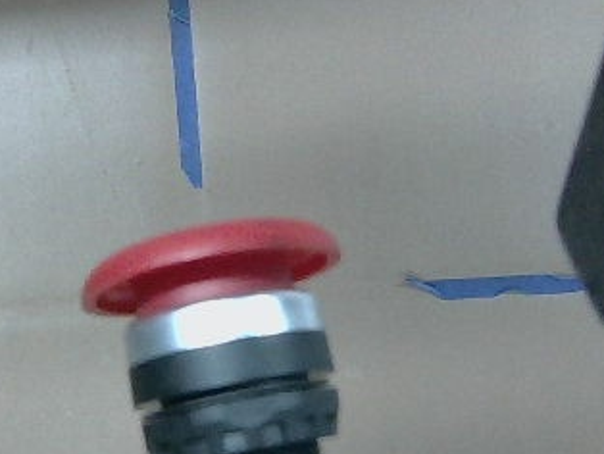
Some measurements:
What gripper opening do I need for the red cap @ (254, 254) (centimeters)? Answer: Probably around 1.0 centimeters.
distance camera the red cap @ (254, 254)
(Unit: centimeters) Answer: Somewhere near 12.0 centimeters.
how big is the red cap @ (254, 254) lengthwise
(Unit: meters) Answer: I'd guess 0.037 meters.
